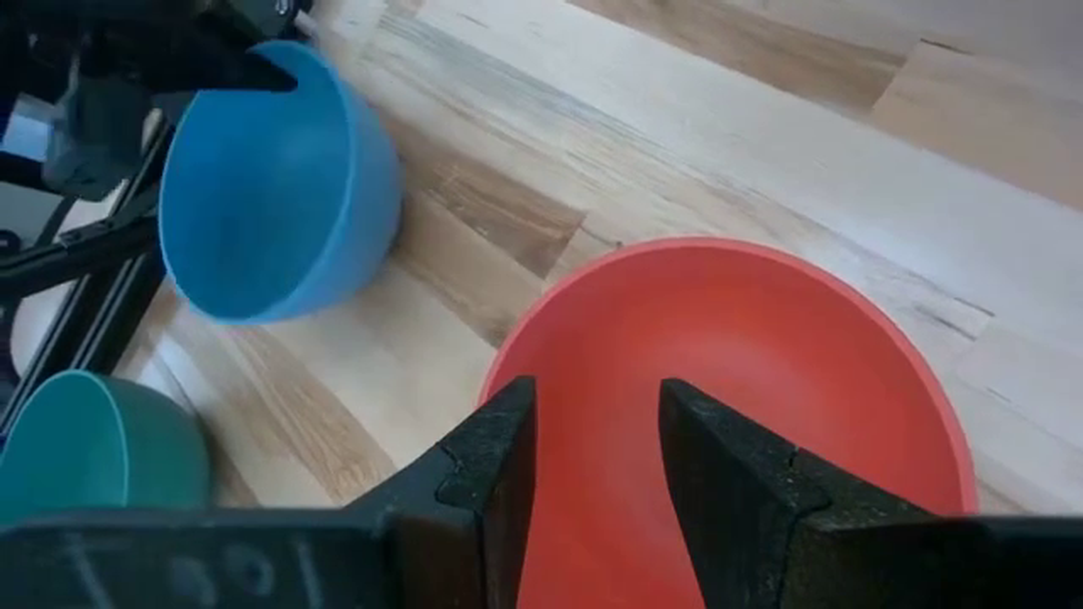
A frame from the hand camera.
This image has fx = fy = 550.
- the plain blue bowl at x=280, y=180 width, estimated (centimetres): 14.1
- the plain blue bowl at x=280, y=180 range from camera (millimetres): 336
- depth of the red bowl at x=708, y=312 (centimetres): 20.9
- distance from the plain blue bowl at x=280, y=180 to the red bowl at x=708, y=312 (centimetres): 27.2
